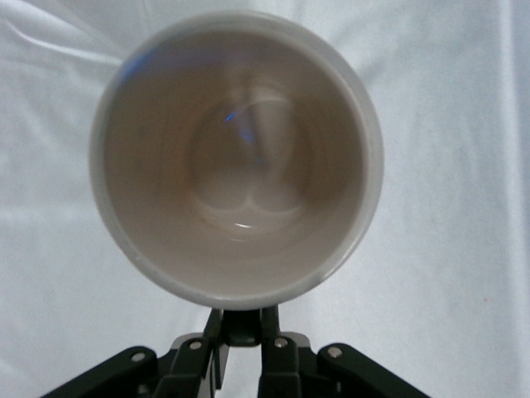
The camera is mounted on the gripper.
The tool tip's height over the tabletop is 13.0 centimetres.
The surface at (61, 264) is 0.0 centimetres above the tabletop.
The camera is 28.6 centimetres above the tabletop.
